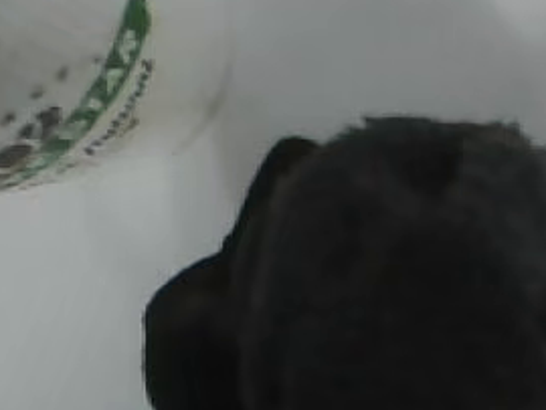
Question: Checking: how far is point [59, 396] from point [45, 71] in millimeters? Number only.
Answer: 103

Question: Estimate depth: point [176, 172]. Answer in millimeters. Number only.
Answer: 214

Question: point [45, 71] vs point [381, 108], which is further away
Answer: point [381, 108]

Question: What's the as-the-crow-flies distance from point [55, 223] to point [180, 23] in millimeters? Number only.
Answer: 63

